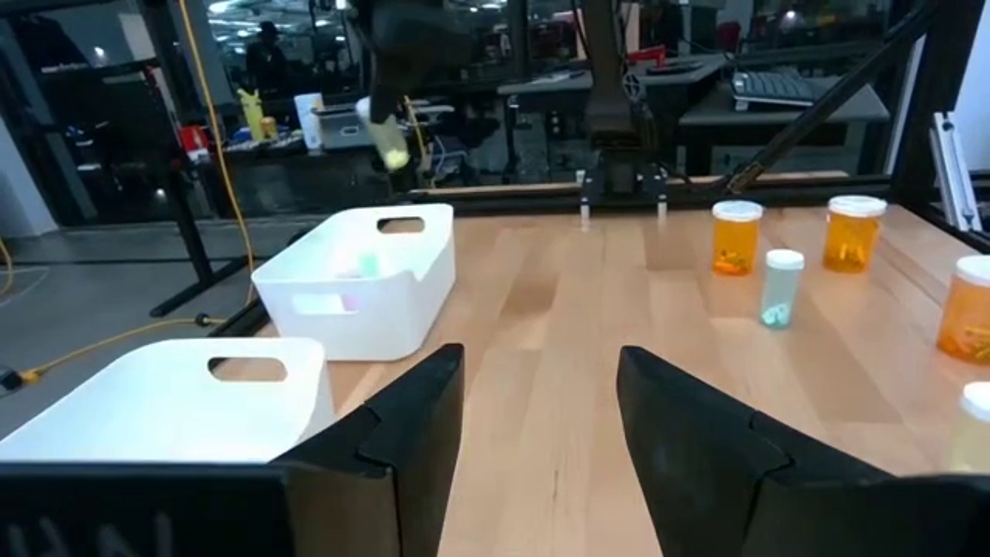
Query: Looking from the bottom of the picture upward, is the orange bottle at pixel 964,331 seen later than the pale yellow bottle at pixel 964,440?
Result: yes
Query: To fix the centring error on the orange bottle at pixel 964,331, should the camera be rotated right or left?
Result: right
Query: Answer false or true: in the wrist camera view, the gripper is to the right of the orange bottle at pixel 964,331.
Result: false
